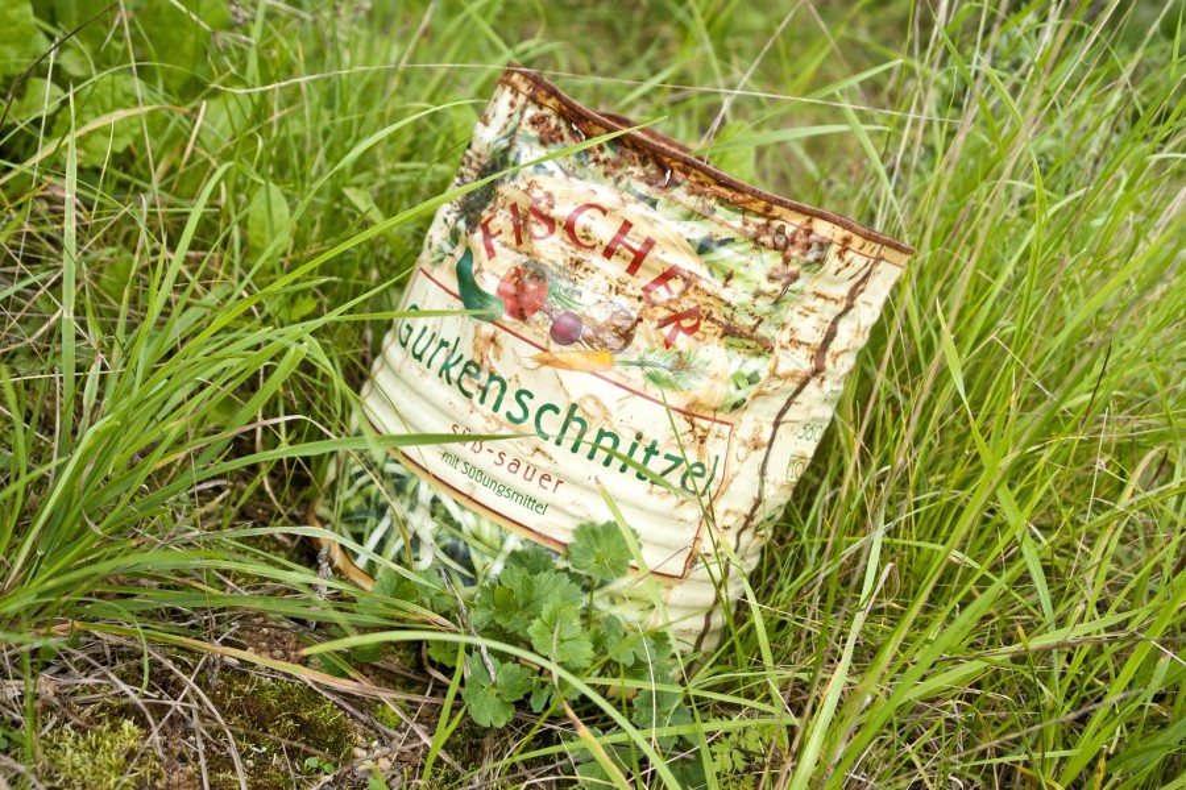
1. For my lab report, what is the width of the discarded can in grass at 608,360? Answer in mm. Tell me briefly.
About 148 millimeters across.
2. For my lab report, what is the width of the paper label on can at 567,373? Answer in mm. Tell me briefly.
About 120 millimeters across.
3. Along whichever side is longest, how long is the can rim? Answer in mm. Tell me briefly.
close to 129 millimeters
4. Need depth of the can rim from the camera. Answer in mm. Tell me briefly.
435 millimeters or so.
